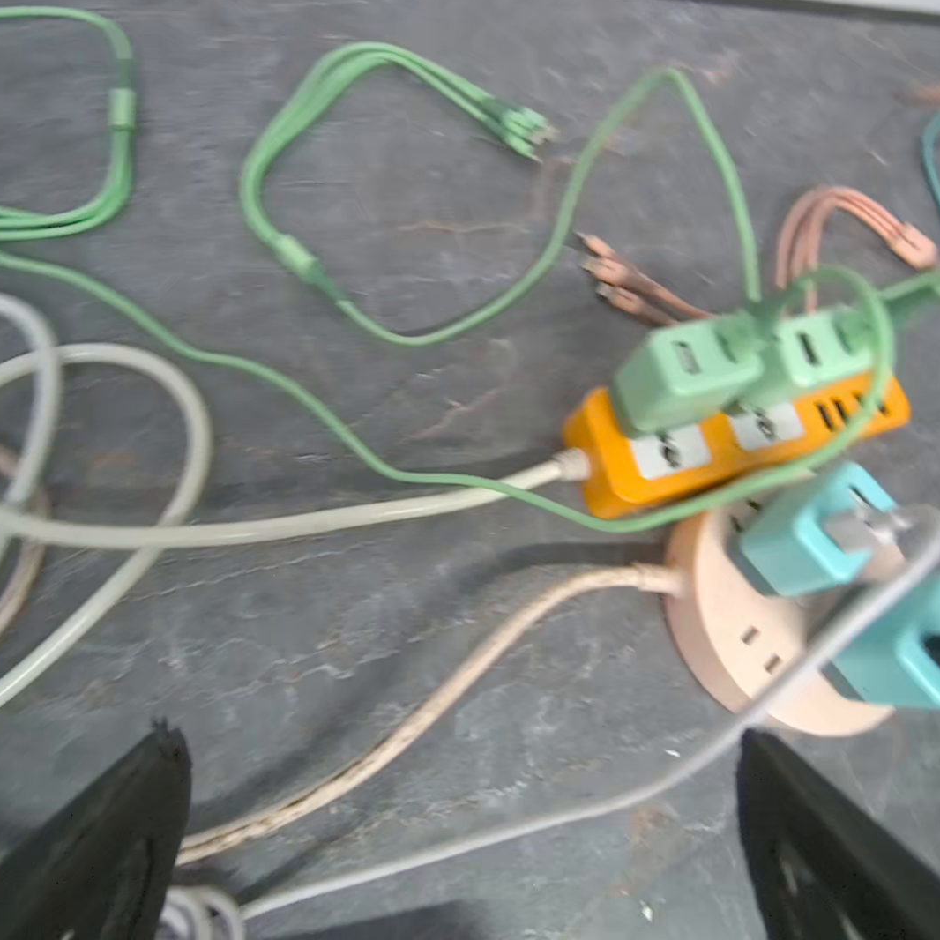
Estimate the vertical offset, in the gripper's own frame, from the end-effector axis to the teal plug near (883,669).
7.6 centimetres down
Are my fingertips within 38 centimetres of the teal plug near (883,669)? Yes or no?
yes
